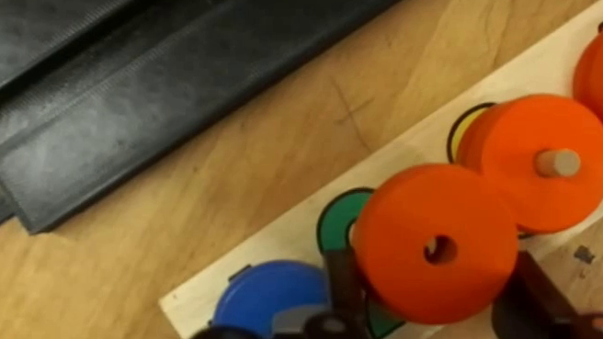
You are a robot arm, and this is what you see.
Q: Which one's nearer, the surface at (56, 329) or the surface at (403, 303)? Answer in a sentence.
A: Between the surface at (403, 303) and the surface at (56, 329), the nearer to the camera turns out to be the surface at (403, 303).
Q: Which would the camera see as farther away: the surface at (388, 227) or the surface at (228, 214)? Answer in a sentence.
A: Depth comparison of the surface at (388, 227) and the surface at (228, 214): the farther is the surface at (228, 214).
Q: What's the depth of the surface at (244, 34) in this frame? Report lengths in centimetres. Answer in a sentence.
A: Along the camera's viewing axis, the surface at (244, 34) is 18.7cm out.
Q: Tell me the distance from the viewpoint to the surface at (61, 159). Report lengths in centimetres. Answer in a sentence.
A: From the viewpoint of this photo, the surface at (61, 159) is 18.2cm away.
Q: What is the depth value of the surface at (197, 237)? Report lengths in centimetres. Answer in a sentence.
A: Measured from the camera, the surface at (197, 237) is 19.8cm away.
Q: How far is it from the surface at (61, 159) over to the surface at (403, 303)? Report lengths in centimetres. Answer in a sentence.
A: A straight line from the surface at (61, 159) to the surface at (403, 303) would be 9.9cm long.
